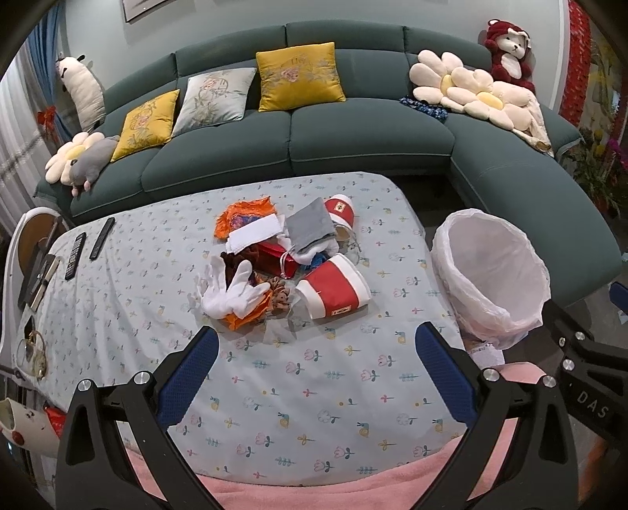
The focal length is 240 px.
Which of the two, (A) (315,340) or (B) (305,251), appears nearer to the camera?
(A) (315,340)

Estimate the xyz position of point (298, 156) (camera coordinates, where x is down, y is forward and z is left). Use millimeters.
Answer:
(-377, 872, 61)

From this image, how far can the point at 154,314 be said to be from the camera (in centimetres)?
35.0

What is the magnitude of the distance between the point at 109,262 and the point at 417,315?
673mm

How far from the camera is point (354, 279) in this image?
331mm

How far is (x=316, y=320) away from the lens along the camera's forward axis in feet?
1.095

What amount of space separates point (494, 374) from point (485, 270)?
0.527 metres

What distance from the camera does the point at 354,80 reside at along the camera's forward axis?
107.0cm

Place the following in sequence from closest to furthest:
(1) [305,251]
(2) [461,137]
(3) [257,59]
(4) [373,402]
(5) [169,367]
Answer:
(5) [169,367] → (4) [373,402] → (1) [305,251] → (2) [461,137] → (3) [257,59]

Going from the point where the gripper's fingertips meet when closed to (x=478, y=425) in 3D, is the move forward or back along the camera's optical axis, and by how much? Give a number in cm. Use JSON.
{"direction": "back", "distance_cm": 8.5}

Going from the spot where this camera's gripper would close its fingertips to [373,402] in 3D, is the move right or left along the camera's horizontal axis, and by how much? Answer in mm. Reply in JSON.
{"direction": "right", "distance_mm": 73}

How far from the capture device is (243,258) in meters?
0.360

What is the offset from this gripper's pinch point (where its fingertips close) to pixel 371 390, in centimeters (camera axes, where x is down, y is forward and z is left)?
(13.6, 13.4, -7.2)

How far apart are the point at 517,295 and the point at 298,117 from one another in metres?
1.062

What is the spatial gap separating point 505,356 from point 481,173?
26.28 inches

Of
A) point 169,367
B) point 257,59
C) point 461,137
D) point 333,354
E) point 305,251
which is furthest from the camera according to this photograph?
point 257,59

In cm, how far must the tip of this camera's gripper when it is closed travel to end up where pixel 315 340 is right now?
20.2

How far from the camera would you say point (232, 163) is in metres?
0.867

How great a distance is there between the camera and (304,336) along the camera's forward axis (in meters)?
0.320

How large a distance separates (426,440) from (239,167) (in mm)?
983

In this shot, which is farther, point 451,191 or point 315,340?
point 451,191

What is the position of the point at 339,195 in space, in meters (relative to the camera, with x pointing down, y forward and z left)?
(-0.112, 0.446, -0.047)

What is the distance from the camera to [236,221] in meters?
0.451

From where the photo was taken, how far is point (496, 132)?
0.797m

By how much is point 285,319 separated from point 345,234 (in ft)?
0.555

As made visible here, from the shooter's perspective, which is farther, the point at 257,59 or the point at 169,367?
the point at 257,59

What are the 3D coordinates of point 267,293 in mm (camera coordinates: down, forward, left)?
(51, 314, 63)
